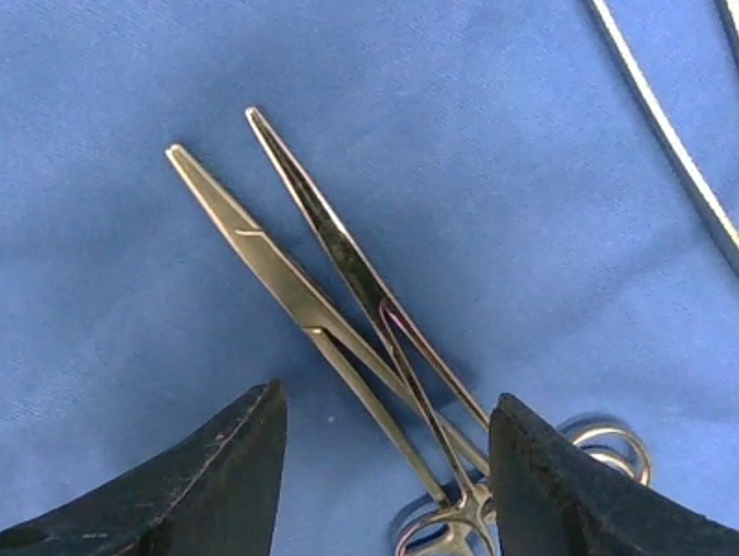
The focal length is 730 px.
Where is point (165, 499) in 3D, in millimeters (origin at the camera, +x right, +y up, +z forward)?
(-24, -26, 86)

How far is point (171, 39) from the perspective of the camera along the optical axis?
0.385ft

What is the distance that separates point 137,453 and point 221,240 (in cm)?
5.4

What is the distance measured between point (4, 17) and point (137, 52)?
0.020 meters

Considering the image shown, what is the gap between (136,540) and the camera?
0.071 meters

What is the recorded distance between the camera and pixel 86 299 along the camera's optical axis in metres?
0.137

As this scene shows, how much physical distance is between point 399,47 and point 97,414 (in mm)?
94

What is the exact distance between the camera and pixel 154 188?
129 millimetres

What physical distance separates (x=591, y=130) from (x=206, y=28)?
68 millimetres

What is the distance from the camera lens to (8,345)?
140 millimetres

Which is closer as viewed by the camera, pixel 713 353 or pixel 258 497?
pixel 258 497

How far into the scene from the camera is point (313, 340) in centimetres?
14.6

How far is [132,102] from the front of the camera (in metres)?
0.122

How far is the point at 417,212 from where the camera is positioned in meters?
0.135

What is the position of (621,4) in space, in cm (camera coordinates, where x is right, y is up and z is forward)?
(4.1, 4.5, 12.0)

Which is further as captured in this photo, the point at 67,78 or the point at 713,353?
the point at 713,353

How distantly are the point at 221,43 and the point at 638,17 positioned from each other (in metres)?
0.069

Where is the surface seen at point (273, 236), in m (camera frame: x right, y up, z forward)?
(-0.018, 0.008, 0.136)

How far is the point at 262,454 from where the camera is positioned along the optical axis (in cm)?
12.3

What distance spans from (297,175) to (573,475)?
6.9 centimetres
